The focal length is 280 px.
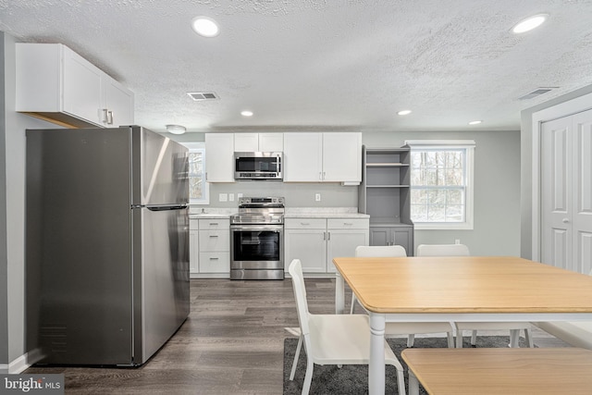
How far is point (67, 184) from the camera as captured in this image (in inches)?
77.5

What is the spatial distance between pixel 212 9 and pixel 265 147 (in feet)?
9.03

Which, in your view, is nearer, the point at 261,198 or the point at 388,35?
the point at 388,35

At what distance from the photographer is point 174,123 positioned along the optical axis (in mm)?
4184

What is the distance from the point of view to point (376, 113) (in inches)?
148

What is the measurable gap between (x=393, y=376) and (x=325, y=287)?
189 cm

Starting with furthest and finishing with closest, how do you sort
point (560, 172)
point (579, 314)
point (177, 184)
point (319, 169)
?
point (319, 169)
point (560, 172)
point (177, 184)
point (579, 314)

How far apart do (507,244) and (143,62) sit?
18.6 ft

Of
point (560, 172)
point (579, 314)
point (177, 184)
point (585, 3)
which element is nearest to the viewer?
point (579, 314)

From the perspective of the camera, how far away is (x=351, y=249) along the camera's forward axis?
4.10 m

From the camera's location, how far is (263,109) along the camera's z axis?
11.7ft

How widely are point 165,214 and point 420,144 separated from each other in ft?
13.3

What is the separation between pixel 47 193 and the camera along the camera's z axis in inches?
77.5

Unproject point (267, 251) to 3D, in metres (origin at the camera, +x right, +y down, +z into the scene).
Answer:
(-0.40, 0.77, 4.07)

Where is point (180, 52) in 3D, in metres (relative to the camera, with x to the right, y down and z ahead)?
(-0.87, -1.10, 2.14)

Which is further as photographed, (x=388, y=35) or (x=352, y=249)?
(x=352, y=249)

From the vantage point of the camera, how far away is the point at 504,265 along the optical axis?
6.15 feet

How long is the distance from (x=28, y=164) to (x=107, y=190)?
585 millimetres

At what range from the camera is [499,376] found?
1000 millimetres

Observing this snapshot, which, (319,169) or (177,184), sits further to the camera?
(319,169)

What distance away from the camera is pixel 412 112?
3.71m

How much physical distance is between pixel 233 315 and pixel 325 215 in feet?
6.62

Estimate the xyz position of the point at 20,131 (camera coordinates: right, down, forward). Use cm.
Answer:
(-188, -45, 194)
